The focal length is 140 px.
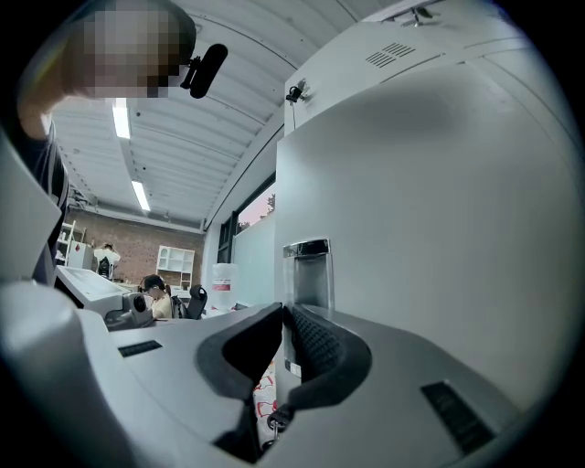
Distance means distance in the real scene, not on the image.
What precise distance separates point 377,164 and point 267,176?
205.5 centimetres

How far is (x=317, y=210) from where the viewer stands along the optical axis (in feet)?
0.364

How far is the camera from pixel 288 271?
4.42 inches

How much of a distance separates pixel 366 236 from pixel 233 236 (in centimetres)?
294.7

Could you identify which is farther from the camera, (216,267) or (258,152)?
(258,152)

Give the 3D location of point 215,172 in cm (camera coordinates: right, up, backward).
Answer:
(-129.3, 109.5, -209.4)

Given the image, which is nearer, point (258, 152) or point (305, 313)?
point (305, 313)

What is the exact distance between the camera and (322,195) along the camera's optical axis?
4.38 inches

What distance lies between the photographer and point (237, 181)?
203.2 centimetres

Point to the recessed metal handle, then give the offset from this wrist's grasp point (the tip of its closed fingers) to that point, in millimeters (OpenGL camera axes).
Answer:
[307, 275], offset (21, 22, 1)

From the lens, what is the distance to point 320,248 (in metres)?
0.104

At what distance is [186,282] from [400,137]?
15.117 feet

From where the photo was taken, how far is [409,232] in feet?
0.235

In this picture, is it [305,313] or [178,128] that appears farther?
[178,128]

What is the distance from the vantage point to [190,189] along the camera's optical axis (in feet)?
7.905

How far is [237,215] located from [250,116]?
2.032 m

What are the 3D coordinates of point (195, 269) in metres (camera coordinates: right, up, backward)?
(-2.777, -0.979, -3.522)

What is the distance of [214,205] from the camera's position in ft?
9.834

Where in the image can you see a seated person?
(155, 295)
